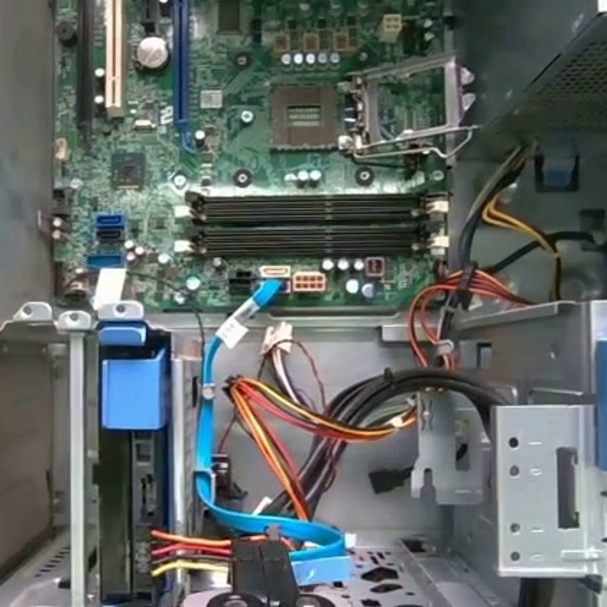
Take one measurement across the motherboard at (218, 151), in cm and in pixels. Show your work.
Actual span ≈ 24.1 cm
Endpoints: (55, 151), (451, 151)
Span in pixels = 451 - 55 = 396 px
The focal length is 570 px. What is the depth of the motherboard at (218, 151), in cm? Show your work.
Distance = focal length × actual span / span in pixels = 570 × 24.1 / 396 = 34.7 cm
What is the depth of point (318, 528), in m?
0.238
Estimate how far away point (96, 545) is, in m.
0.224
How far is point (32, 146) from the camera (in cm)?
33.4
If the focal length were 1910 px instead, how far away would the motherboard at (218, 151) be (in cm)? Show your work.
Distance = focal length × actual span / span in pixels = 1910 × 24.1 / 396 = 116.2 cm
